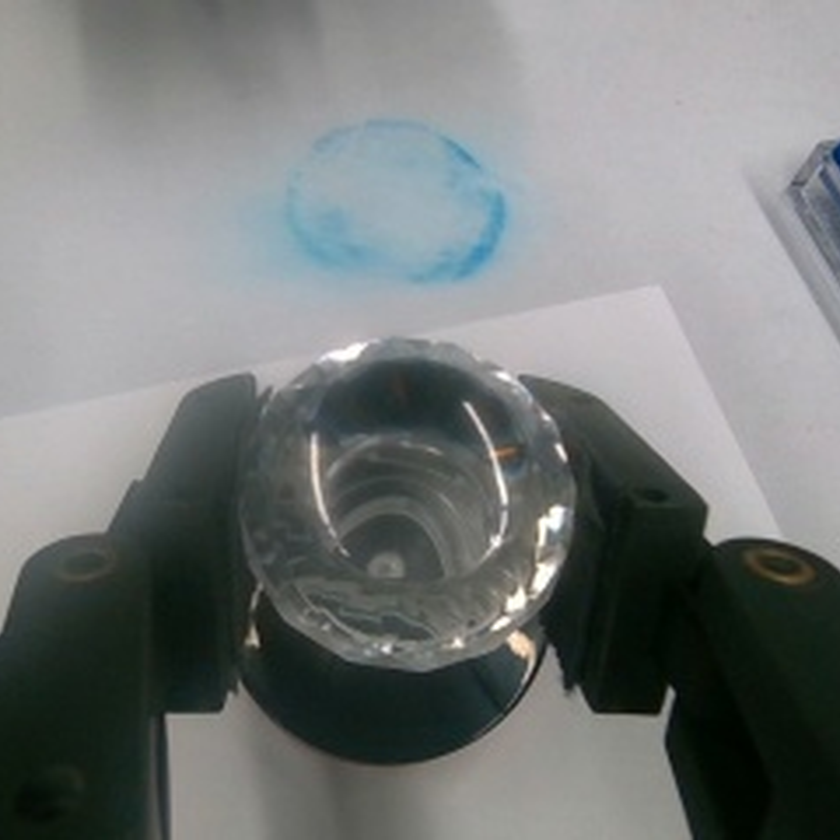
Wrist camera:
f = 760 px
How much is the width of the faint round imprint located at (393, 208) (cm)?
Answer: From the image, the width of the faint round imprint located at (393, 208) is estimated at 4.8 cm.
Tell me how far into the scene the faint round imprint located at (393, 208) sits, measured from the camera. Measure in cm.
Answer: Seen from the camera, the faint round imprint located at (393, 208) lies at a depth of 16.9 cm.
